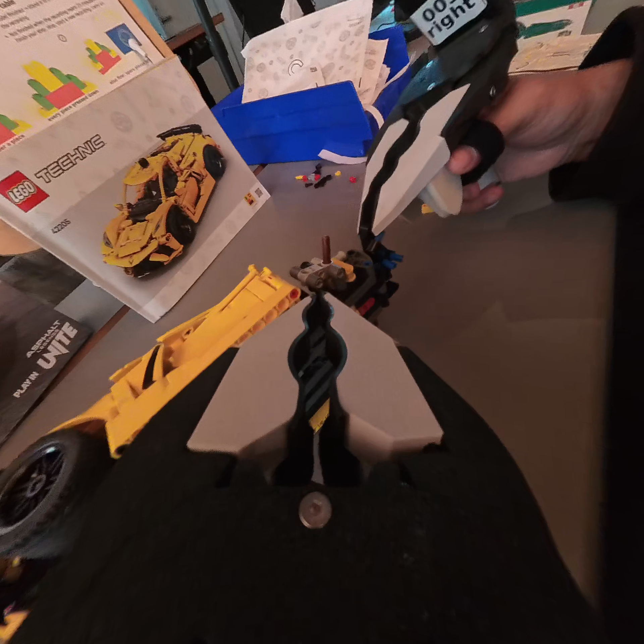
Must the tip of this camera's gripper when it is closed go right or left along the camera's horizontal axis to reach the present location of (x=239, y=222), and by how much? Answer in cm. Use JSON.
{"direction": "left", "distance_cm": 12.7}

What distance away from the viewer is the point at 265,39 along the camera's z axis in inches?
19.01

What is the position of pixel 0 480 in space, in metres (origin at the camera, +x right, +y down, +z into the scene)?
(-0.122, 0.060, 0.102)

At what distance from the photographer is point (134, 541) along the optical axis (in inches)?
1.81

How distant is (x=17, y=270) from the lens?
2.12 metres

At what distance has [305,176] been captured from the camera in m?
0.44

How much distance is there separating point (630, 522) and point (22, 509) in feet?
0.84

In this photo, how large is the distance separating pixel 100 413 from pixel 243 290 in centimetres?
8.3

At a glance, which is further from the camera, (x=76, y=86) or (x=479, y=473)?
(x=76, y=86)

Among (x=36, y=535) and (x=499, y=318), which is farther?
(x=499, y=318)

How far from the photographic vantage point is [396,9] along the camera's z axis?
2.845 feet

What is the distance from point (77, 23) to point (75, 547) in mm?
504

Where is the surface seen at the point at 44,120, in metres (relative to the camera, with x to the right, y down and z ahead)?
(-0.290, -0.210, 0.283)

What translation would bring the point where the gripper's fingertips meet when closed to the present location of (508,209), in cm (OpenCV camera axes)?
(19.5, -10.3, 12.9)

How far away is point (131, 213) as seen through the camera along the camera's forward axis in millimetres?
307

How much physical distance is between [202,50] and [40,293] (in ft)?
6.37

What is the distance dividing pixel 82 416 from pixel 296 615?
0.13 meters

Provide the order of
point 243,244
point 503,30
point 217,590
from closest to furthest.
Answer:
point 217,590 → point 503,30 → point 243,244

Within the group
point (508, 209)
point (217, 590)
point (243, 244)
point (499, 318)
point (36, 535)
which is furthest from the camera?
point (243, 244)

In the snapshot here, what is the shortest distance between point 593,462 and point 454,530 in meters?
0.18

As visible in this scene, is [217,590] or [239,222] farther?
[239,222]

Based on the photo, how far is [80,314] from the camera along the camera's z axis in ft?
1.35

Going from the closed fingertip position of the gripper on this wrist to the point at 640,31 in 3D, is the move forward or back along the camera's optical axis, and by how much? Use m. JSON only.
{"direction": "forward", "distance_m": 0.024}

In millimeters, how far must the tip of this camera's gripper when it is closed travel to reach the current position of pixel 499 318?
160

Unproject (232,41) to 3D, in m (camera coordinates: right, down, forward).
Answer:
(-1.176, -3.710, 3.569)

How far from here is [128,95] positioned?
0.30 m

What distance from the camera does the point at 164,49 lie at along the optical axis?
0.36m
